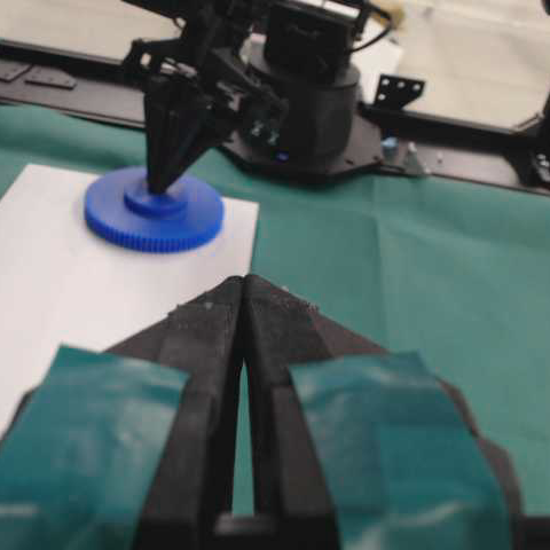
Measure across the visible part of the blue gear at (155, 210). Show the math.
Physical size ≈ 11.6 cm
Edge pixels: (85, 199), (221, 222)
Apparent size = sqrt((221 - 85)^2 + (222 - 199)^2) = 138 px
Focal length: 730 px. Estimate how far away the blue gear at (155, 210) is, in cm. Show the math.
Distance = focal length * physical size / apparent size = 730 * 11.6 / 138 = 61.4 cm
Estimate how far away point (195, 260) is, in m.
0.589
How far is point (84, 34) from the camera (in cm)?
286.7
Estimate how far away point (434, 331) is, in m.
0.559
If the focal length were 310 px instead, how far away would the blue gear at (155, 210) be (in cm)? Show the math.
Distance = focal length * physical size / apparent size = 310 * 11.6 / 138 = 26.1 cm
